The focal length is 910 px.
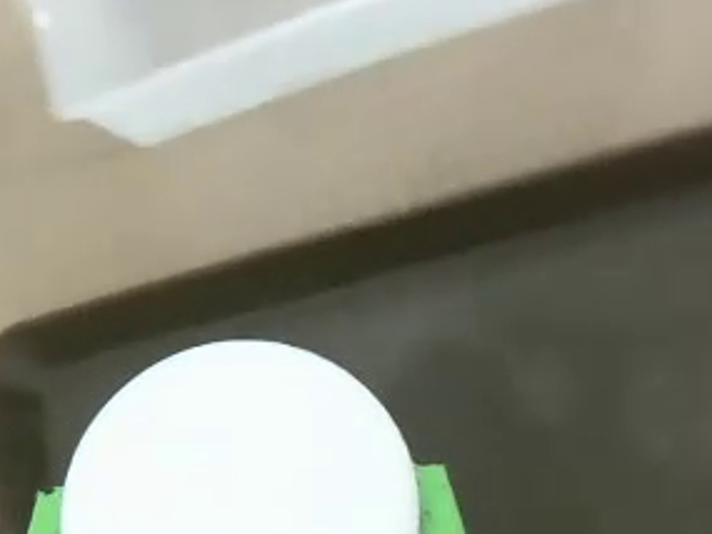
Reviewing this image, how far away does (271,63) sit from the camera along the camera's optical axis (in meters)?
0.371

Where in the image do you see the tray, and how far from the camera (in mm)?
(633, 358), 361 mm

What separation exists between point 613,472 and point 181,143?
0.245 m

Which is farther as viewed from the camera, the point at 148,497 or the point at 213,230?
the point at 213,230

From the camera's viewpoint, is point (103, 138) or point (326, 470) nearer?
point (326, 470)

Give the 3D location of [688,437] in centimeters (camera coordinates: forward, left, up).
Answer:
(35.0, -13.7, -6.8)

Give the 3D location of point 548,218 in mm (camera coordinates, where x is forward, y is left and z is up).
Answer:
(369, -80, 20)

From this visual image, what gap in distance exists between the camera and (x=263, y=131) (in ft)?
1.363

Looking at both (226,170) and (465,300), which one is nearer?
(465,300)

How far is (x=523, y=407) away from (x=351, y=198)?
0.388ft

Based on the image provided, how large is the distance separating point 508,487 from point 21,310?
0.243 metres

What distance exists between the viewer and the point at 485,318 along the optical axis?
375 millimetres

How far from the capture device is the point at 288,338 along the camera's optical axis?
38.8cm

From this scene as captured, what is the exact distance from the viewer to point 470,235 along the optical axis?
0.373 m

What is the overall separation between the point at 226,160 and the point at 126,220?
56mm

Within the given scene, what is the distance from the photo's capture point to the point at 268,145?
0.413 metres

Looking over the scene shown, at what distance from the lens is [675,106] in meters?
0.384

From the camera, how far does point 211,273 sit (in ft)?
1.219
